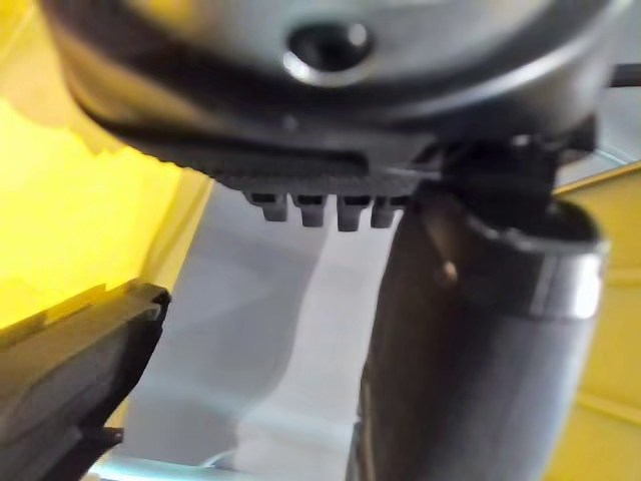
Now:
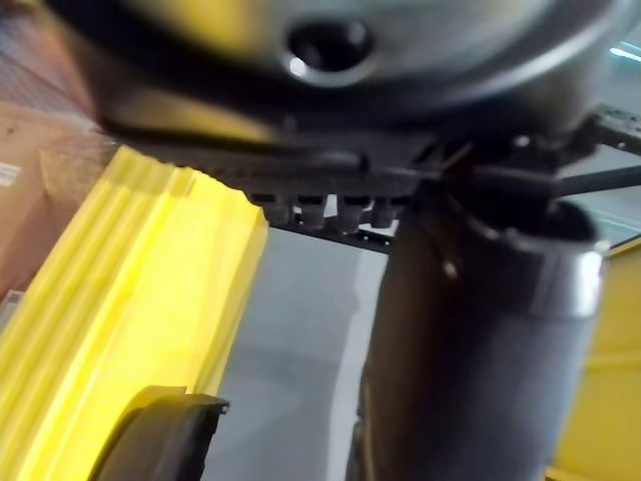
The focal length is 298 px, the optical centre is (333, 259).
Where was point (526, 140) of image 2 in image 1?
on the gripper
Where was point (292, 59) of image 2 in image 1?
moved
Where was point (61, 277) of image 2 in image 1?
out of view
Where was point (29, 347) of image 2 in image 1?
out of view
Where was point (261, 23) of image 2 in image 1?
moved
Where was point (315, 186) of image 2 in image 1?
on the gripper
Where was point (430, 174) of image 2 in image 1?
on the gripper
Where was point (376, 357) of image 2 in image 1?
on the gripper
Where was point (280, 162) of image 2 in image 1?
on the gripper
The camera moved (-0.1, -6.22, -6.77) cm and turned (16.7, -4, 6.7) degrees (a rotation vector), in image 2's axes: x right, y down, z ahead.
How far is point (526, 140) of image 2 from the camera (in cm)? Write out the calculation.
Same point in image 1: it moves with the camera, so can't triangulate
Depth by eye ≈ 4.9 cm
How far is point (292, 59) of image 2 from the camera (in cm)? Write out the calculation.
Same point in image 1: it moved, so can't triangulate
Depth by eye ≈ 4.2 cm
